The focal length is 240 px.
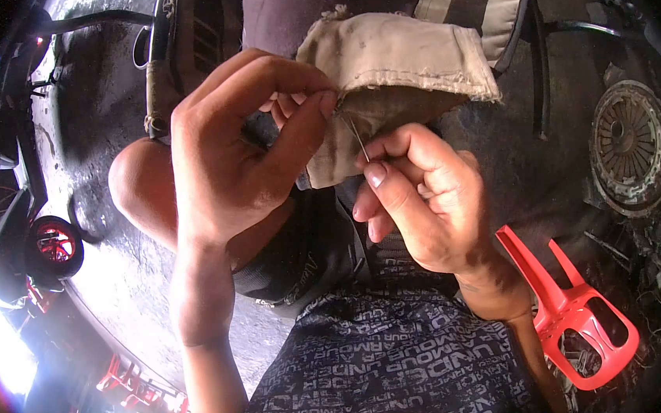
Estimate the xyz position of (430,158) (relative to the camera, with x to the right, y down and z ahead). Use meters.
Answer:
(0.059, -0.028, 0.131)

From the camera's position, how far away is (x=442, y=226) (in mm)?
133

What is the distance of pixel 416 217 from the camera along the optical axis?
5.30 inches

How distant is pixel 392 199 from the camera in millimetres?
140

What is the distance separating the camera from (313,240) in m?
0.352

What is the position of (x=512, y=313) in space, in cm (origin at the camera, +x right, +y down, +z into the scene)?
(22.8, 13.2, 21.5)

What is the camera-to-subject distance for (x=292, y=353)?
249mm

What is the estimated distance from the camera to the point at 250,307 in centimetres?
100.2

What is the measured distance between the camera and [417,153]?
0.135 m

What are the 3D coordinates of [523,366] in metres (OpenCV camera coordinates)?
(0.197, 0.162, 0.141)

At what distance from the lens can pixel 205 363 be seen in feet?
0.680

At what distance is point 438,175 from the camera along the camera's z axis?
0.430 feet

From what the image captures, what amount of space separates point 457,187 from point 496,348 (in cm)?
19.0
